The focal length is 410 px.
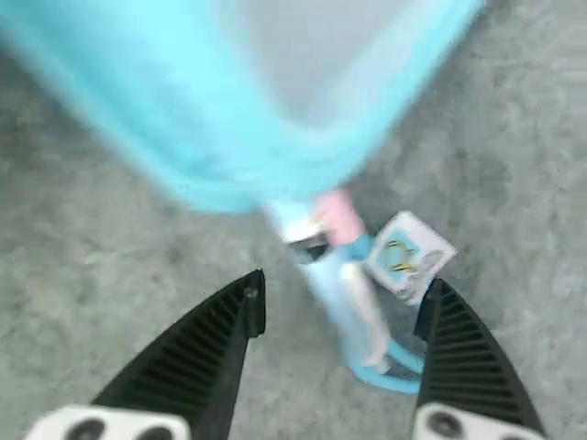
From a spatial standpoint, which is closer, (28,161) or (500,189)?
(28,161)

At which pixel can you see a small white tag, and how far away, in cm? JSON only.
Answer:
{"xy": [405, 255], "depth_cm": 17.1}

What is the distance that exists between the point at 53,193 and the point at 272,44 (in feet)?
0.305

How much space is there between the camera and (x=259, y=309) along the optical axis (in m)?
0.121

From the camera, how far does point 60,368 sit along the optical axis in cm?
15.5

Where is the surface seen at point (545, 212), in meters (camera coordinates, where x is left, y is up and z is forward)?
(-0.108, 0.004, 0.184)

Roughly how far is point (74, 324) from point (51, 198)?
47 mm

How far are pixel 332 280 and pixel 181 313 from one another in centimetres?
6.0

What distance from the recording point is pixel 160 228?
0.153 m

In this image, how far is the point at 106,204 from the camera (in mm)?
148

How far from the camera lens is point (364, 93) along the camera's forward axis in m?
0.155

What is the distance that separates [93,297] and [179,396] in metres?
0.089

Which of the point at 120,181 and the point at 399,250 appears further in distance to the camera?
the point at 399,250

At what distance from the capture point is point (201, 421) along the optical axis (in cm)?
7.8

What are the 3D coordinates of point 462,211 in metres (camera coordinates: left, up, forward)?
(-0.068, 0.004, 0.176)

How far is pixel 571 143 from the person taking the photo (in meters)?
0.181

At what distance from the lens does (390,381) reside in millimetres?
180
